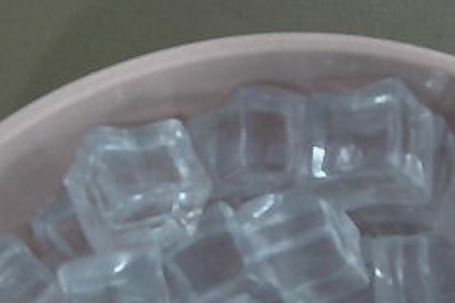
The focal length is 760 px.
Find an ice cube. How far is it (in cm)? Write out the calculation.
Position in the image: (251, 139)
Edges: (199, 158), (304, 123)
Apparent size = sqrt((304 - 199)^2 + (158 - 123)^2) = 111 px
True size: about 2.5 cm
Distance = focal length * true size / apparent size = 760 * 2.5 / 111 = 17.1 cm
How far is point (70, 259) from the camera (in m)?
0.171
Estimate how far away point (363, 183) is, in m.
0.172
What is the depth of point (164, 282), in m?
0.170
